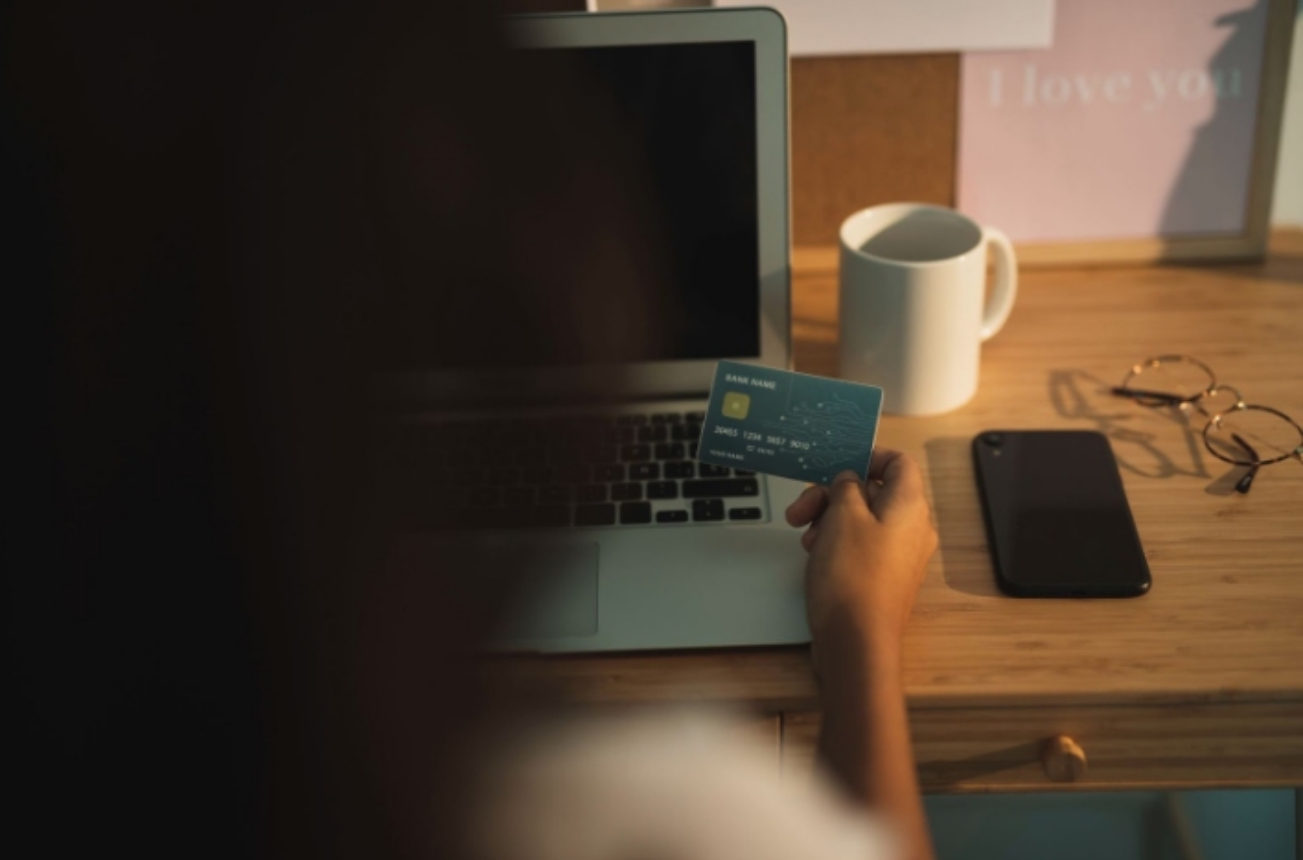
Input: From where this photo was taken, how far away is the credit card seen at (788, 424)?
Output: 73 cm.
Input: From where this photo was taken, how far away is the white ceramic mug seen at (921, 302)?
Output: 81 cm.
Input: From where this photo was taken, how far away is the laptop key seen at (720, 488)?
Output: 77 cm.
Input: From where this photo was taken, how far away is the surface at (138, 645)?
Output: 44 cm.
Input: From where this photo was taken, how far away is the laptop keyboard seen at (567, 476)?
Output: 79 cm.
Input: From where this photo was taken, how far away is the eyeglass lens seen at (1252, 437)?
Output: 80 cm.
